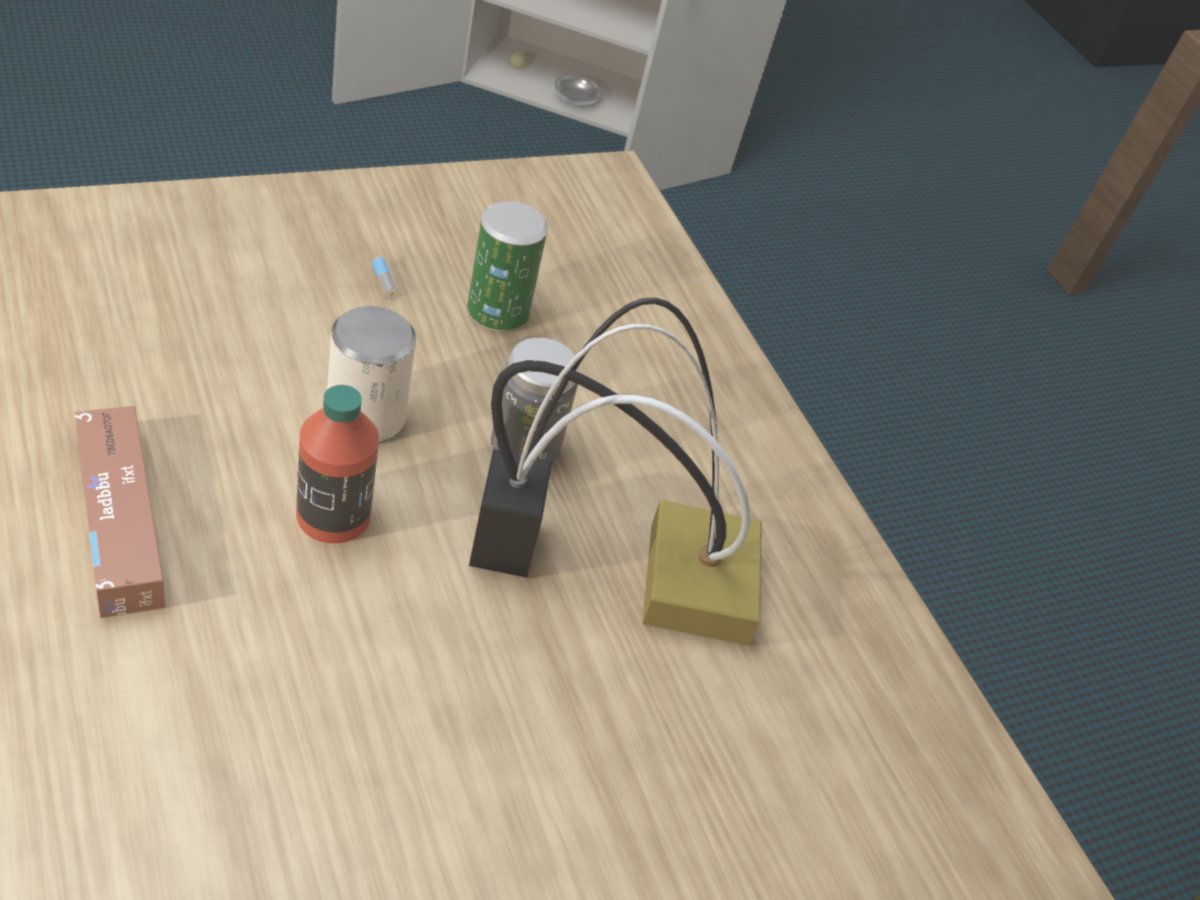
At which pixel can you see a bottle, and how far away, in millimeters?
(336,468), 1043 millimeters

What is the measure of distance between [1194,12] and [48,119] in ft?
9.539

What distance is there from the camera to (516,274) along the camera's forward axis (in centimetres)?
127.9

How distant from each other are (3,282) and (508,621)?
1.973ft

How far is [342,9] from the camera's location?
8.359ft

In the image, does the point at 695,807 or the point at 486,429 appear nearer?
the point at 695,807

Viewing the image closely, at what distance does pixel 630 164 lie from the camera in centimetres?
158.9

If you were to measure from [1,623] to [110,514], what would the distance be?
11.5 centimetres

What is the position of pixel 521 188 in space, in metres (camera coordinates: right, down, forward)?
(-0.092, -0.305, 1.512)

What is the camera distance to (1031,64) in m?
3.462

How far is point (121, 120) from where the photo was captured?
252.7cm

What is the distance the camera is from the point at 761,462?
1284 mm

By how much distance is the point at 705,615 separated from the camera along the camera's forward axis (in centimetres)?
110.1

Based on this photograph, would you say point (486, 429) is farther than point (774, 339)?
No

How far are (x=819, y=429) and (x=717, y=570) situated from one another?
1242 mm

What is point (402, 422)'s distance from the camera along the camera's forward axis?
1207 millimetres

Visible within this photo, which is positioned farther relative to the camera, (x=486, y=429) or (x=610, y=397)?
(x=486, y=429)

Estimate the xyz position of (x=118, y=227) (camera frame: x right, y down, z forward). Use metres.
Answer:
(-0.494, -0.228, 1.329)
